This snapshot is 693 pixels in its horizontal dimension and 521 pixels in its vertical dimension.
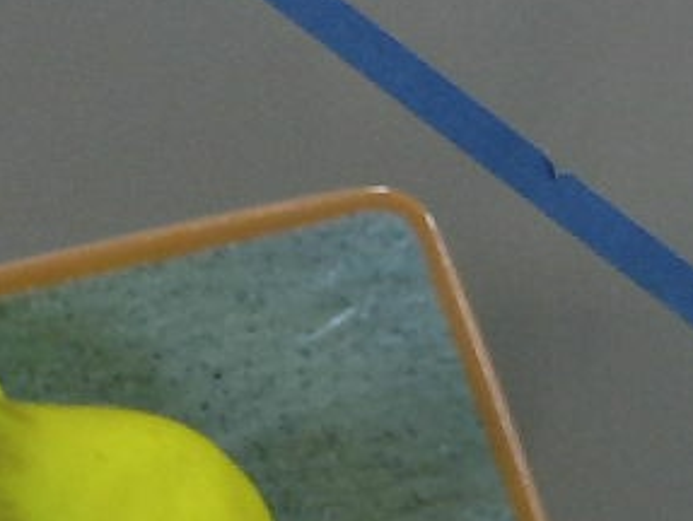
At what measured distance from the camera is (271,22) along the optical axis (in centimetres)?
23.4

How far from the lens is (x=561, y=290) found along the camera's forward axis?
0.226 meters

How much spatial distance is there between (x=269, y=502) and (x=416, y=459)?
0.024 meters

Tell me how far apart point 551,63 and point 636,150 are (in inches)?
0.99

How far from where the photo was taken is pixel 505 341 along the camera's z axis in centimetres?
22.4

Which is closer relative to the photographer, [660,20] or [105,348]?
[105,348]

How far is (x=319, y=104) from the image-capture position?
0.232m

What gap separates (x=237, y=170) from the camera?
0.750 ft

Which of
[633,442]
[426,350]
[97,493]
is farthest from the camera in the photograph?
[633,442]

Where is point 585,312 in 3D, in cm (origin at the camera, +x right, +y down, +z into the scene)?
(4.9, 1.0, 22.6)

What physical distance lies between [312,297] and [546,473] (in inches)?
3.27

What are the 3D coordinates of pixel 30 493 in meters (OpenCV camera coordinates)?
(-0.033, 0.024, 0.116)

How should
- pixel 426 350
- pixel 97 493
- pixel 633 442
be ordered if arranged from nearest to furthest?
pixel 97 493 → pixel 426 350 → pixel 633 442

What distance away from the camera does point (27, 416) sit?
0.125 meters

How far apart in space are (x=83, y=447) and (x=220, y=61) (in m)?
0.124

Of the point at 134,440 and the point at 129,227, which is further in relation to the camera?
the point at 129,227

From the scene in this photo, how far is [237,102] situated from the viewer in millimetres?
231

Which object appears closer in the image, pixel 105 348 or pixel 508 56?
pixel 105 348

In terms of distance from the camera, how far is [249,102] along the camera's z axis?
231 millimetres

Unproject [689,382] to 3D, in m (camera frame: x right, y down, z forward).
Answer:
(0.070, 0.025, 0.224)

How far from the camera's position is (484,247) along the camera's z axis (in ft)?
0.746

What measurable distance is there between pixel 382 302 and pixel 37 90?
0.104m
